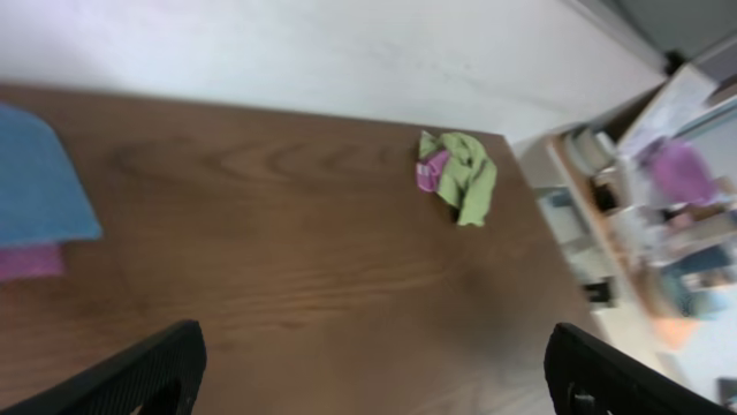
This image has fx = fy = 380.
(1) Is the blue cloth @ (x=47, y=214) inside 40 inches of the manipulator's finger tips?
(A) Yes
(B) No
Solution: (A) Yes
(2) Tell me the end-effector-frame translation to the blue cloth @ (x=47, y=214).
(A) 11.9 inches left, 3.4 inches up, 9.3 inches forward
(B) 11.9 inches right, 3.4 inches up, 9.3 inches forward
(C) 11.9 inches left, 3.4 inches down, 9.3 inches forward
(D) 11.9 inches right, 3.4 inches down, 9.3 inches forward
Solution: (C) 11.9 inches left, 3.4 inches down, 9.3 inches forward
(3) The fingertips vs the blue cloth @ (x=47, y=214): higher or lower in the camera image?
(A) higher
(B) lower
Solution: (B) lower
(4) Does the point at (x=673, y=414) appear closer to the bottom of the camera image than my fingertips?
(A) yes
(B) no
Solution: (A) yes
